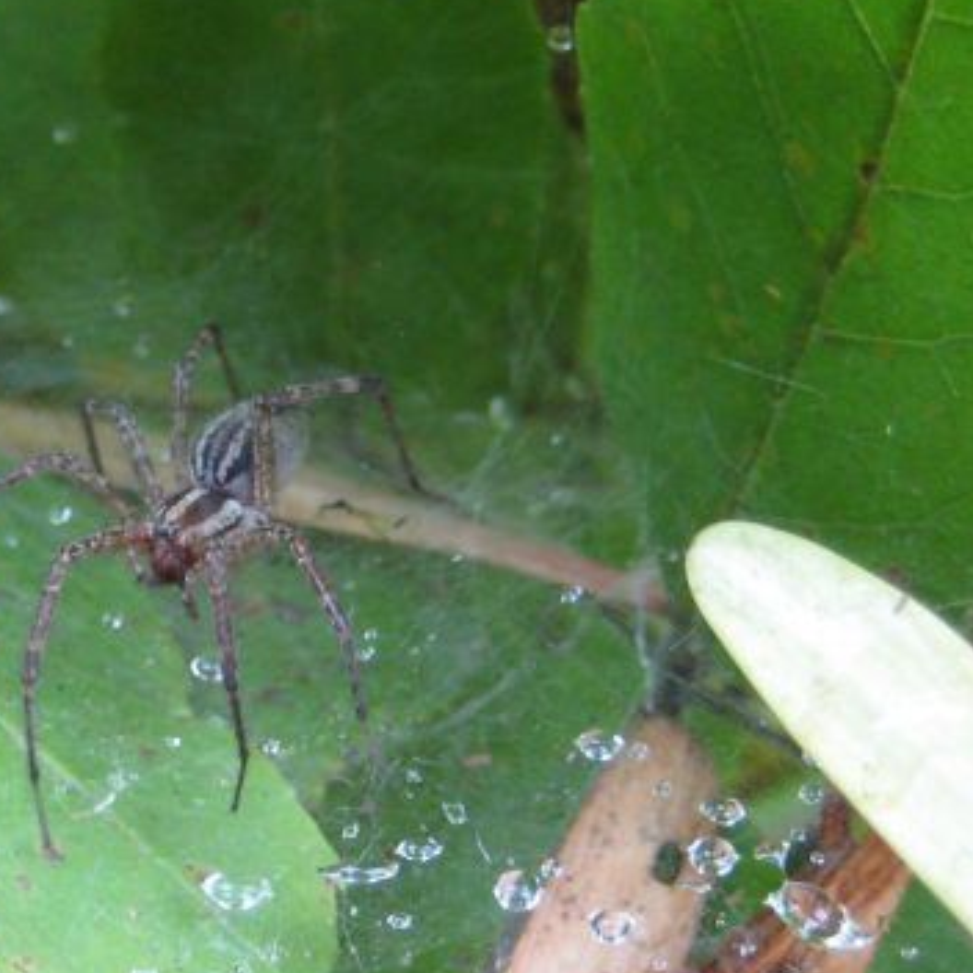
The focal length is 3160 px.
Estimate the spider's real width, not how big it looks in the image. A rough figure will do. It's about 20 mm across.
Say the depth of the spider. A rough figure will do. The spider sits about 159 mm away.
